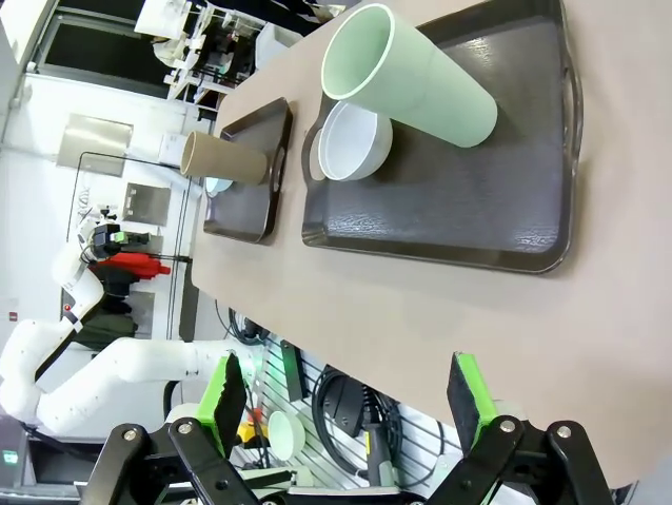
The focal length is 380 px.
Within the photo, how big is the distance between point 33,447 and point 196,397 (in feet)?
8.15

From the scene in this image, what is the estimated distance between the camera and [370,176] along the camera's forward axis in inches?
19.30

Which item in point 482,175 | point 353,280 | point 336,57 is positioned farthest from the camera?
point 353,280

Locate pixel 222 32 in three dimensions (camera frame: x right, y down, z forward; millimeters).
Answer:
(-948, -1845, 2734)

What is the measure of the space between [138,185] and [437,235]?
410.0 cm

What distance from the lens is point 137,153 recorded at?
3693mm

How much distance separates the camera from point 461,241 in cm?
36.6

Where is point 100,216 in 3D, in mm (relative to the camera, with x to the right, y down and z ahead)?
(-665, -105, 935)

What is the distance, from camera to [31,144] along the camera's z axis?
2.96 meters

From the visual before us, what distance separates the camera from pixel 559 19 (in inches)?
10.56

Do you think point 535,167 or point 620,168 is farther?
point 535,167

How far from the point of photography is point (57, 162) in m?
3.17

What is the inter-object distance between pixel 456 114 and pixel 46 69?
15.089 feet

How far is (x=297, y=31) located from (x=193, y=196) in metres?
2.42

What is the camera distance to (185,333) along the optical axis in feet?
13.37

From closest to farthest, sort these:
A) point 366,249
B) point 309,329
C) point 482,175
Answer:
point 482,175 → point 366,249 → point 309,329

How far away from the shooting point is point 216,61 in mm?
2798

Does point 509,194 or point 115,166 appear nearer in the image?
point 509,194

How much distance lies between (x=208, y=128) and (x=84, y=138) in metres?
1.46

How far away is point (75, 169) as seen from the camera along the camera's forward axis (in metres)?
3.30

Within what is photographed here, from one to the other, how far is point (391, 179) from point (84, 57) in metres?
4.48

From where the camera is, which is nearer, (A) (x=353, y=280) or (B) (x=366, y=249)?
(B) (x=366, y=249)

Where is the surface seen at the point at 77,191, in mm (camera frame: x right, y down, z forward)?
(-2714, -656, 3337)
